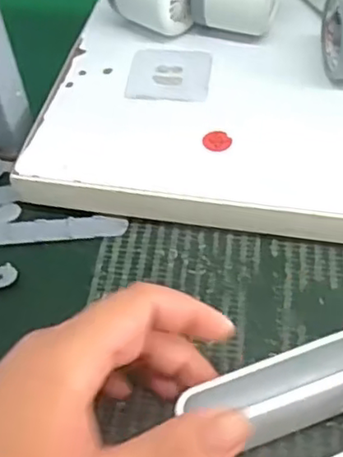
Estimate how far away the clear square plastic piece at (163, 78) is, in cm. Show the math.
Edge pixels: (128, 74), (210, 78)
Real size ≈ 5.7 cm
Size in pixels = sqrt((210 - 128)^2 + (78 - 74)^2) = 82 px
Focal length ≈ 630 px
Depth = focal length * real size / size in pixels = 630 * 5.7 / 82 = 43.8 cm
